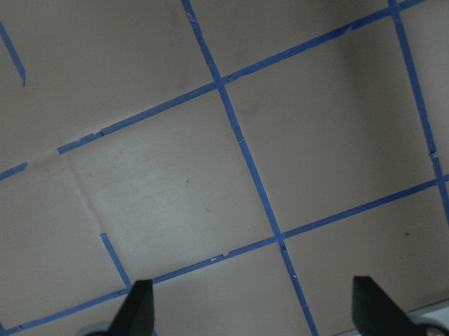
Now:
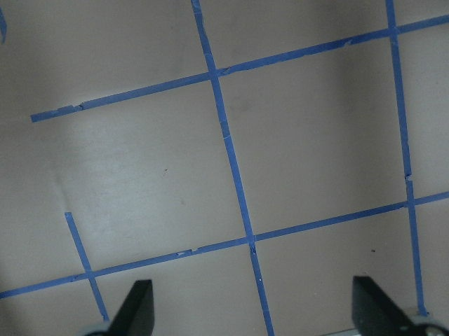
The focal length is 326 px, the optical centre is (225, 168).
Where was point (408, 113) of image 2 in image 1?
[423, 89]
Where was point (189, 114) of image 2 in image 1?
[202, 124]
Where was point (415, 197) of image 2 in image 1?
[444, 173]
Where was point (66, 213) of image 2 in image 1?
[101, 234]
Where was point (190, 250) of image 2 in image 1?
[221, 255]
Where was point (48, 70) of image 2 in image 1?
[66, 104]
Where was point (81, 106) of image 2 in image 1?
[101, 133]
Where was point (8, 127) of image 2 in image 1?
[38, 162]
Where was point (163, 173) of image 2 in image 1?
[185, 184]
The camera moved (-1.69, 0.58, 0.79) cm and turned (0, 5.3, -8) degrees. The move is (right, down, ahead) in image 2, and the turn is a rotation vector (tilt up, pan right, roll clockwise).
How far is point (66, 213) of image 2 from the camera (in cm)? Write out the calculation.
Match in image 1: (101, 234)
Lens distortion: small
Corrected for the turn = (101, 234) rotated by (0, -5.3, 8) degrees = (57, 216)
Parallax in x = 57 − 66 = -9 px, too small to triangulate
Depth by eye ≈ 46.7 cm
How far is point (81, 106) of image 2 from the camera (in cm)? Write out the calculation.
Match in image 1: (101, 133)
Lens distortion: small
Corrected for the turn = (101, 133) rotated by (0, -5.3, 8) degrees = (72, 112)
Parallax in x = 72 − 81 = -9 px, too small to triangulate
Depth by eye ≈ 43.4 cm
